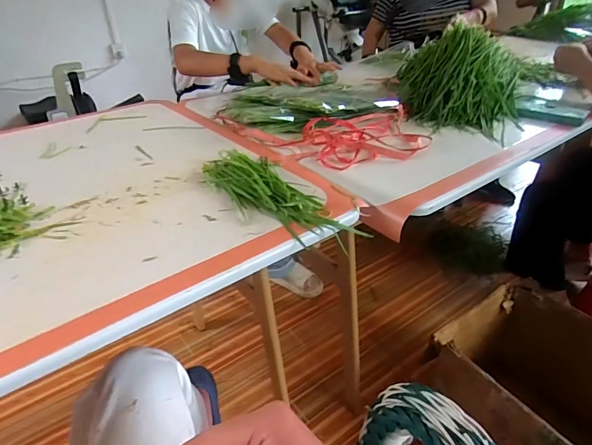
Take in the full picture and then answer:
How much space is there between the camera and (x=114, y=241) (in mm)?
552

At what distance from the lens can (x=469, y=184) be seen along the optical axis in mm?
656

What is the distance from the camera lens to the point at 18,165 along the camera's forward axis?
2.498ft

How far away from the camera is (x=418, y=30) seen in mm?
1892

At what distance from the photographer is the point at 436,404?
42.3 cm

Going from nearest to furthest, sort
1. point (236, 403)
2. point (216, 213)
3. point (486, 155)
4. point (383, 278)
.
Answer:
point (216, 213), point (486, 155), point (236, 403), point (383, 278)

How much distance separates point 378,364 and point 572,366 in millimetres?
505

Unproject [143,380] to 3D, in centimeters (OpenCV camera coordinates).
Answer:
(-18.2, 18.8, 48.6)

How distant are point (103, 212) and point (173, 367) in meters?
0.256

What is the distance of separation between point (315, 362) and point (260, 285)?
0.447m

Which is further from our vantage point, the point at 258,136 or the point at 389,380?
the point at 389,380

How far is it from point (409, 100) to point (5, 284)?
2.846ft

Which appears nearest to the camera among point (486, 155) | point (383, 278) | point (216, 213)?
point (216, 213)

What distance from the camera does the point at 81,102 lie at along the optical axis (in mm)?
1282

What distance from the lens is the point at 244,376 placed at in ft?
3.900

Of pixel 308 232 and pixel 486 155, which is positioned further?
pixel 486 155

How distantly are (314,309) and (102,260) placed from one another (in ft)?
3.401

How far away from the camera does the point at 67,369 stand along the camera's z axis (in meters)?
1.207

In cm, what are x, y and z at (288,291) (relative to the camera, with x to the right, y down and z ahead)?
(-2.6, 25.4, 150.5)

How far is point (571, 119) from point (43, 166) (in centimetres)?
107.8

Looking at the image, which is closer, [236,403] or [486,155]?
[486,155]

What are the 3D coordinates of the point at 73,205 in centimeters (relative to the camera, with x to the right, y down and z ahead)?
(-34.3, -2.6, 63.0)

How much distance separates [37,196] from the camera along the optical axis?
66.2cm
